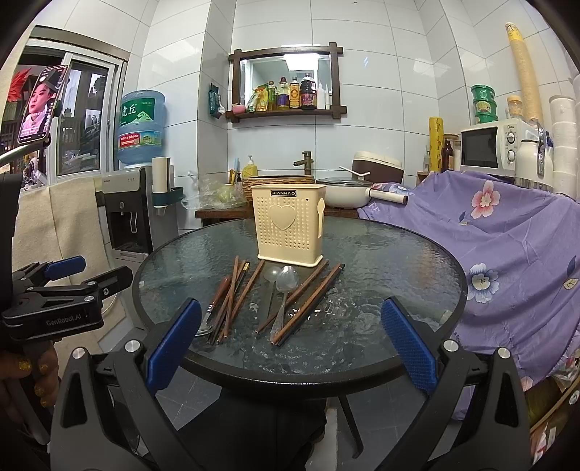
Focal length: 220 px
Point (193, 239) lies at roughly 0.62 metres from the camera.
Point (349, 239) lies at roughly 0.60 metres from the camera.
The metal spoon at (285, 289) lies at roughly 0.34 metres from the camera.
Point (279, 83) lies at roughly 1.19 metres from the camera.
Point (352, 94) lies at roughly 1.20 metres from the camera.
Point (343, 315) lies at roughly 0.29 metres from the camera.
